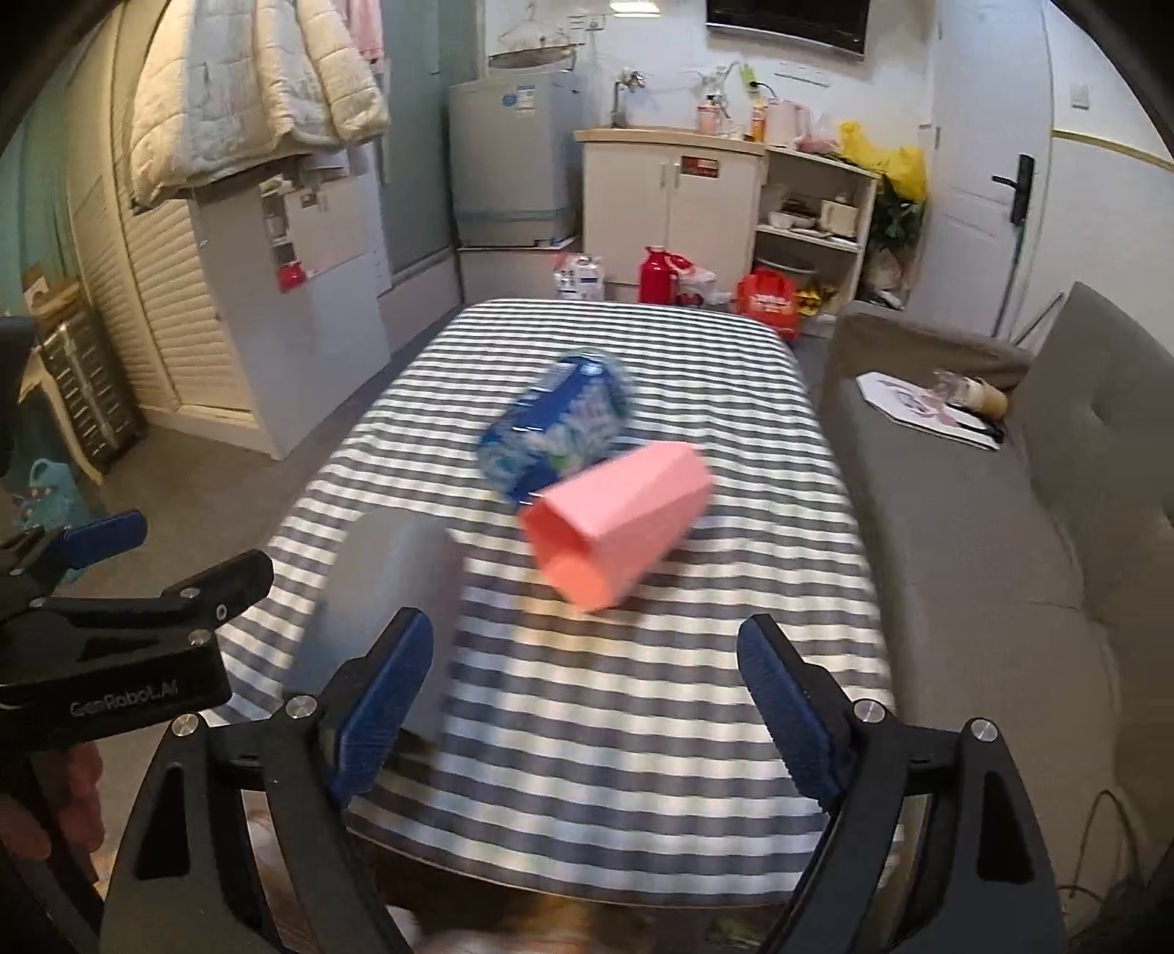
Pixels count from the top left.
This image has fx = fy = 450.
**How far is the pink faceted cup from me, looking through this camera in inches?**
8.0

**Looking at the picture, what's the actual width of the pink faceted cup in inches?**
2.4

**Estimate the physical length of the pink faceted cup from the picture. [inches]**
4.2

